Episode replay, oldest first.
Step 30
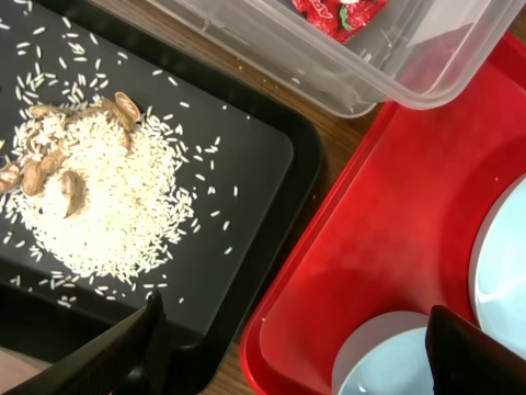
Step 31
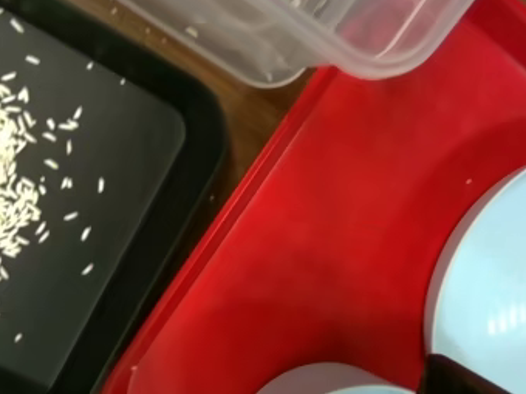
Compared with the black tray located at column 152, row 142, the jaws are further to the right in the image.
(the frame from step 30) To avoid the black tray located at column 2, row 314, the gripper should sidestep right.
